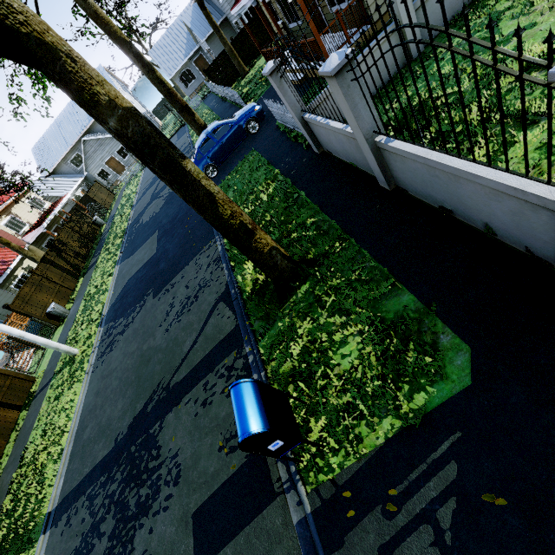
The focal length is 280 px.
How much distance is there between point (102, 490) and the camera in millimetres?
6160

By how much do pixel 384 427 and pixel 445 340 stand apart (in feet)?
4.34

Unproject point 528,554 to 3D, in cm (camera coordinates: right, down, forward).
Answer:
(207, 229, 229)

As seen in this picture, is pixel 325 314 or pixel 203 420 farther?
pixel 203 420

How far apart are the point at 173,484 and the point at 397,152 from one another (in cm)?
687

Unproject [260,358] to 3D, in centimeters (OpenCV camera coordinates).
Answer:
(-33, 156, 534)

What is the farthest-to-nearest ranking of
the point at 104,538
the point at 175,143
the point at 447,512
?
the point at 175,143
the point at 104,538
the point at 447,512

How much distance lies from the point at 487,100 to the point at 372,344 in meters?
4.93

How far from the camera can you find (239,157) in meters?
12.4

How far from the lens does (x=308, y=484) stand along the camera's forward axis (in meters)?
3.70

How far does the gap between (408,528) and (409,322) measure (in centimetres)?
227

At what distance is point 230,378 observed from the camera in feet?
18.4

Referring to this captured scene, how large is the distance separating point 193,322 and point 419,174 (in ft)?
20.4

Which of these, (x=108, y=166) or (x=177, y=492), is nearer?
(x=177, y=492)

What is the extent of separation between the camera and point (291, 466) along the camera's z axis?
3900 mm

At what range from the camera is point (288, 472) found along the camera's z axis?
3949 millimetres

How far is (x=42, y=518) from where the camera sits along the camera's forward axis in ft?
22.7

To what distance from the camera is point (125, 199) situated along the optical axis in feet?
88.0

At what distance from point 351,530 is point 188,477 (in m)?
3.08

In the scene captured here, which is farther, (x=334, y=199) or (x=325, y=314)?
(x=334, y=199)

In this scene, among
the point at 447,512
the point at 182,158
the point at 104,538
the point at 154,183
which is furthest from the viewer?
the point at 154,183

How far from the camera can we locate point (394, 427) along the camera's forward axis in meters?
3.32

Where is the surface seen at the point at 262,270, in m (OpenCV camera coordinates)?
(-0.30, -0.14, 5.44)
